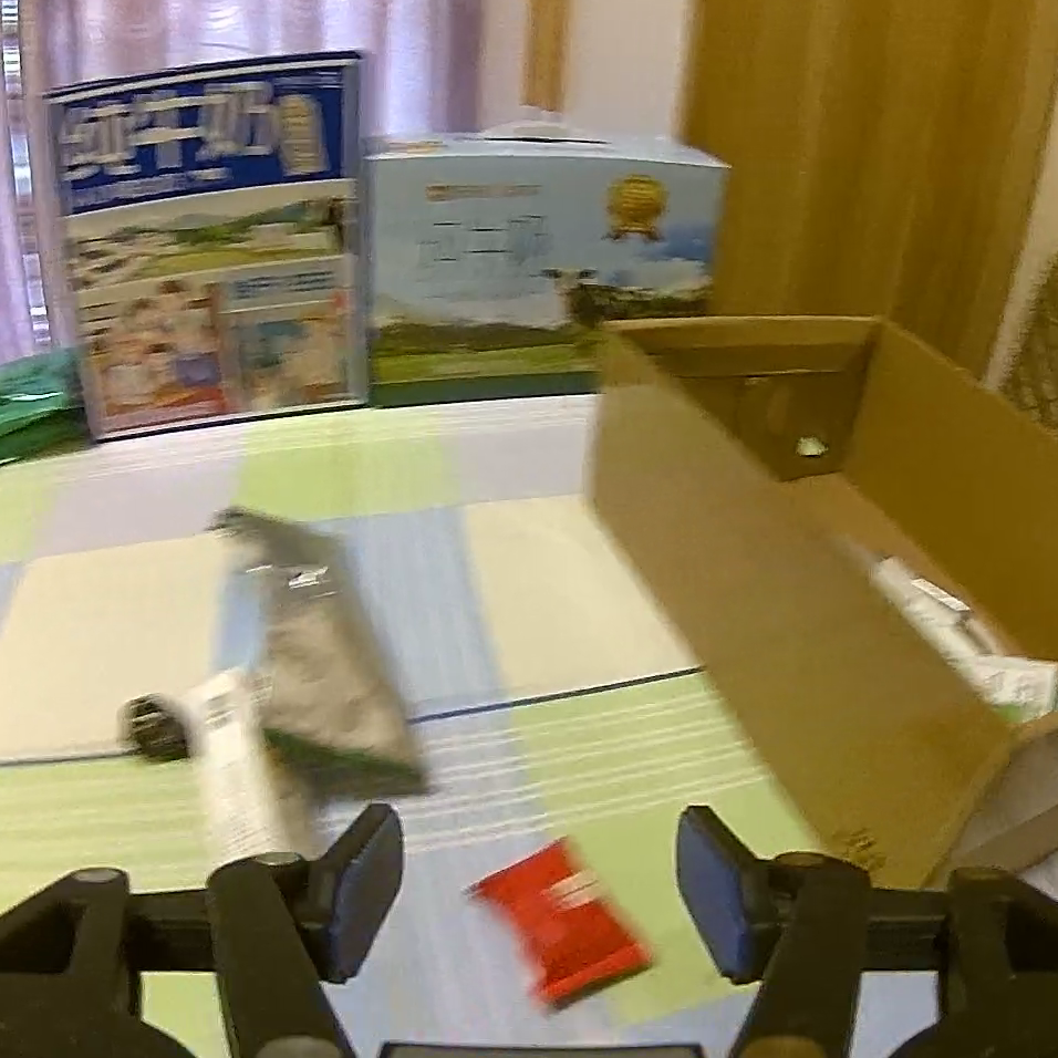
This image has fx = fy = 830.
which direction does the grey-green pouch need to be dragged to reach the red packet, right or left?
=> Right.
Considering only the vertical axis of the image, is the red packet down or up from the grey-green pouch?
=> Down.
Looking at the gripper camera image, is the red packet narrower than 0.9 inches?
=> No.
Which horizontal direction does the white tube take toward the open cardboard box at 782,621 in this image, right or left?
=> Right.
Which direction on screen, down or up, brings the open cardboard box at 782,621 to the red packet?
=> Down.
